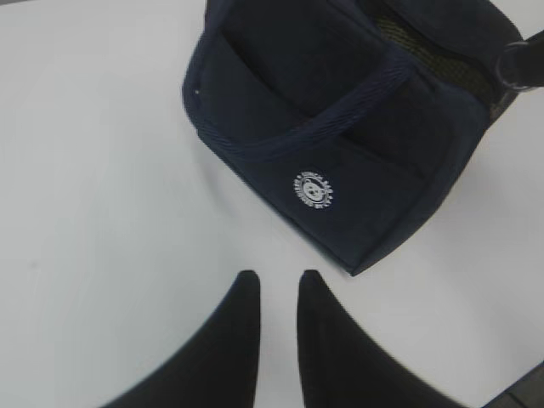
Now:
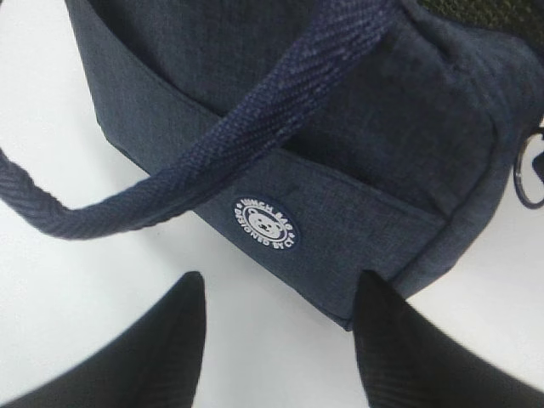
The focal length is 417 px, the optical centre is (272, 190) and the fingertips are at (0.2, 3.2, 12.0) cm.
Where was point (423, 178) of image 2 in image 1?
[415, 156]
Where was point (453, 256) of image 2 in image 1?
[429, 208]
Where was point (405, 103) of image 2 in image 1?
[411, 112]
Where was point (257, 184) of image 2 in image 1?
[316, 160]
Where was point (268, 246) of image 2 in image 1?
[311, 207]
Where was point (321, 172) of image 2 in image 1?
[358, 152]
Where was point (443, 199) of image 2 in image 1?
[425, 169]
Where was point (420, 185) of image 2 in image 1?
[413, 160]
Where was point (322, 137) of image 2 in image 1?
[365, 128]
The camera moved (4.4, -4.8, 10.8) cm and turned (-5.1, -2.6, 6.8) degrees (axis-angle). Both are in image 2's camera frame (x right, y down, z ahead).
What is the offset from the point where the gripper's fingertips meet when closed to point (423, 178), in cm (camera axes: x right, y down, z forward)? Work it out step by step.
Same point in image 1: (415, 156)
Lens distortion: small
Without the rotation = (415, 156) rotated by (5.1, 2.6, -6.8) degrees = (431, 99)
Disparity in y = 99 - 178 = -79 px
Pixels from centre = 99 - 190 = -91 px
Depth = (focal length · move down - pixels from centre · move ahead) / disparity = (417 · (-4.8) - (-91) · 10.8) / (-79) = (-2001.6 - (-982.8)) / (-79) = -1018.8 / (-79) = 12.9 cm
Right of the camera = (x - centre x) · depth / focal length = (423 - 272) · 12.9 / 417 = 4.7 cm
Down from the camera = (y - centre y) · depth / focal length = (178 - 190) · 12.9 / 417 = -0.4 cm
Offset = (right, down, depth) - fingertips = (4.7, -0.4, 12.9) - (0.2, 3.2, 12.0) = (4.5, -3.6, 0.9) cm
If I closed now, would that point be between the fingertips? no
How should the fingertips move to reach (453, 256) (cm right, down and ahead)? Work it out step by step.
Same point in image 1: (429, 208)
Lens distortion: small
Without the rotation = (429, 208) rotated by (5.1, 2.6, -6.8) degrees = (450, 151)
Disparity in y = 151 - 256 = -105 px
Pixels from centre = 151 - 190 = -39 px
Depth = (focal length · move down - pixels from centre · move ahead) / disparity = (417 · (-4.8) - (-39) · 10.8) / (-105) = (-2001.6 - (-421.2)) / (-105) = -1580.4 / (-105) = 15.1 cm
Right of the camera = (x - centre x) · depth / focal length = (453 - 272) · 15.1 / 417 = 6.6 cm
Down from the camera = (y - centre y) · depth / focal length = (256 - 190) · 15.1 / 417 = 2.4 cm
Offset = (right, down, depth) - fingertips = (6.6, 2.4, 15.1) - (0.2, 3.2, 12.0) = (6.4, -0.8, 3.1) cm
If I closed now, would that point be between the fingertips? no
